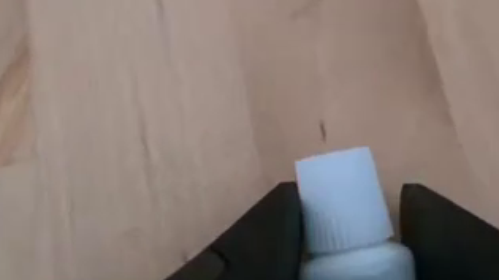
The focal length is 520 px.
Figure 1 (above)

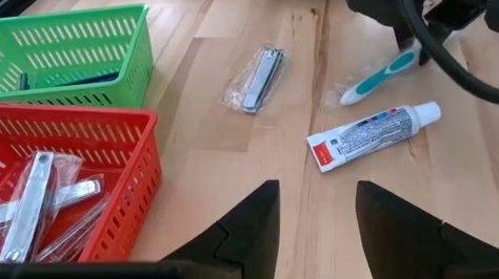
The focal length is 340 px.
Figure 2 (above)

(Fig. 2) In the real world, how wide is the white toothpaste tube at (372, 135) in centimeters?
2.7

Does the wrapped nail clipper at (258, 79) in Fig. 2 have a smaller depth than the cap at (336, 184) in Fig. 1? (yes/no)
no

